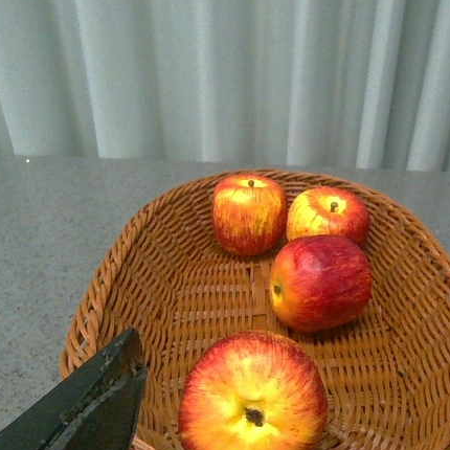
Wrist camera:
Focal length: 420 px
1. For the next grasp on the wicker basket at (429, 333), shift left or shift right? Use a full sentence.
To center on the wicker basket at (429, 333), the arm must translate right.
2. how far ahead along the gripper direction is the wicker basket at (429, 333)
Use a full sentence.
The forward offset of the wicker basket at (429, 333) from the gripper's fingertips along the tool axis is 12.8 cm.
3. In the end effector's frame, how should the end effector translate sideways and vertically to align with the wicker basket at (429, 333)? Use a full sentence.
To line the gripper up with the wicker basket at (429, 333) in its own frame, it should move 9.4 cm right and 11.6 cm down.
